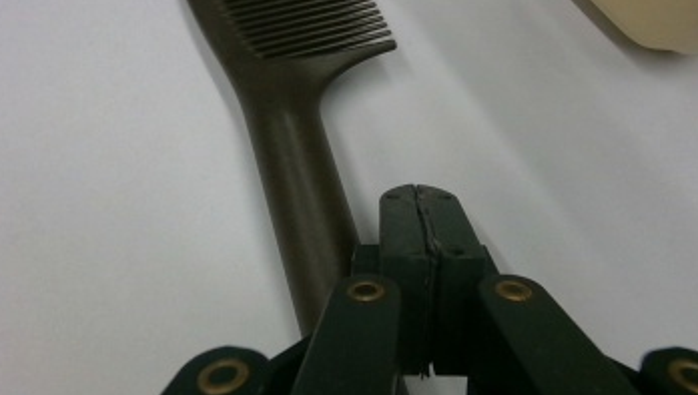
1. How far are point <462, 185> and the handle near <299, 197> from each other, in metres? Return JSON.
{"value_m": 0.05}
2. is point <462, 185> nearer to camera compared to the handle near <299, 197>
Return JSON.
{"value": false}
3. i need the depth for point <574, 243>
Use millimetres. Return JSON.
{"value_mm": 111}
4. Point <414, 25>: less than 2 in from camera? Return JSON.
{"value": false}
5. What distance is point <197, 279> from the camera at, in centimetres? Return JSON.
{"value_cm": 11}
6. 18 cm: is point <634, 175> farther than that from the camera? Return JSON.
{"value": false}
